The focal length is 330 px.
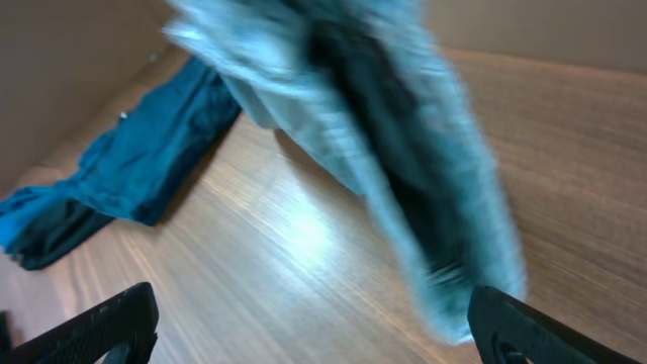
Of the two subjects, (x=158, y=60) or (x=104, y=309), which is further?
(x=158, y=60)

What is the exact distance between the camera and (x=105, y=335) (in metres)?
0.07

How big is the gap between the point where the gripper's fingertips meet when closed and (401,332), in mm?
242

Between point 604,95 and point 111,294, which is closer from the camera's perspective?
point 604,95

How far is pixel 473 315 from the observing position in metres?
0.10

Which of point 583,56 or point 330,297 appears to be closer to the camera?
point 330,297

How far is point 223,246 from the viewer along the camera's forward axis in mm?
434

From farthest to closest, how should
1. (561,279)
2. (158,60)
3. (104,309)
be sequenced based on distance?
(158,60), (561,279), (104,309)

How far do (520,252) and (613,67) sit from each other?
0.26 meters

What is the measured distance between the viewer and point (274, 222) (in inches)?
16.74

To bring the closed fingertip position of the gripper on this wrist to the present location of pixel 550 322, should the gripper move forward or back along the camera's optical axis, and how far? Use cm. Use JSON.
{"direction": "back", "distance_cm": 2.4}

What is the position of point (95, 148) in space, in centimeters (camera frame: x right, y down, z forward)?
(-44.7, -6.5, 64.6)

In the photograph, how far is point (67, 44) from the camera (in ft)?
2.52

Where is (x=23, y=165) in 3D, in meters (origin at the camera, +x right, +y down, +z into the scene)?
(-0.729, -0.039, 0.798)

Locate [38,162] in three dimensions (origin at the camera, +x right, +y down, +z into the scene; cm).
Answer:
(-69.0, -4.6, 79.5)

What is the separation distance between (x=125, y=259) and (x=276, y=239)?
255 mm

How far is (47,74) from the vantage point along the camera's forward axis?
76.5 centimetres

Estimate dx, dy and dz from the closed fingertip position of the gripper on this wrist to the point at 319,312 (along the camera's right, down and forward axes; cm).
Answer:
(0.0, 10.1, 24.3)

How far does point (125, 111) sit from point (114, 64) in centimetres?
17.9

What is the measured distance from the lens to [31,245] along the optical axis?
1.808ft

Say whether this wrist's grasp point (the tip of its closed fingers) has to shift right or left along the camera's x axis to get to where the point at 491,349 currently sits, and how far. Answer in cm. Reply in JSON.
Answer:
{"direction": "right", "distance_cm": 4.5}

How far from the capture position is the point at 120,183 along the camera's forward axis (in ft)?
1.73

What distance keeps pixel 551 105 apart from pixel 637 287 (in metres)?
0.21

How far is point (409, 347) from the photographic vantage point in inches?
11.45

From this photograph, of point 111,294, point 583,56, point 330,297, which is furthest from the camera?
point 111,294

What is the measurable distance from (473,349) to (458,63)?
369 mm

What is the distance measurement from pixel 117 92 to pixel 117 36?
0.456ft
